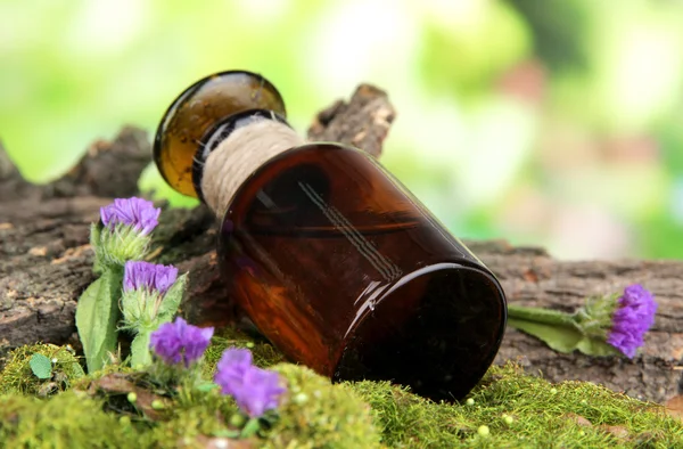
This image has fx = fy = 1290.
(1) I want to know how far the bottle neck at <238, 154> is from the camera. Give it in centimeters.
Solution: ~31.5 centimeters
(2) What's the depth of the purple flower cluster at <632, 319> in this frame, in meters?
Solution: ~0.327 meters
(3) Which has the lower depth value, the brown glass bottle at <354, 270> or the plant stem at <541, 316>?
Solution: The brown glass bottle
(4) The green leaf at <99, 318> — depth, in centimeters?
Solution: ~30.3 centimeters
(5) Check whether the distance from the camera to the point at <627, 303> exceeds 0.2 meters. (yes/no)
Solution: Yes
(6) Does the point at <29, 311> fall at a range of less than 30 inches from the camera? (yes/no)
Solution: Yes
